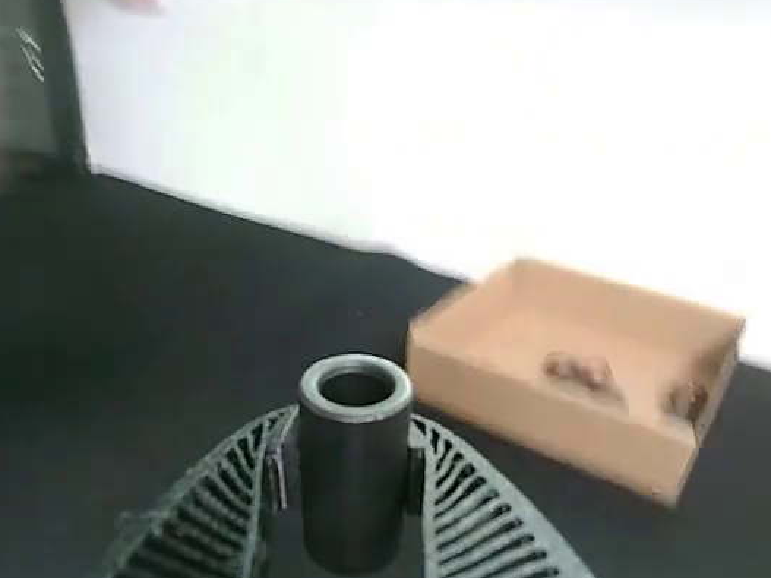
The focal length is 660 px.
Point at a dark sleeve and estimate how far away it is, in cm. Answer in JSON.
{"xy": [354, 485], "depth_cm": 11.3}
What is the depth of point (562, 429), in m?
0.337
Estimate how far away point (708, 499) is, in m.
0.332
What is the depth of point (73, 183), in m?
0.688
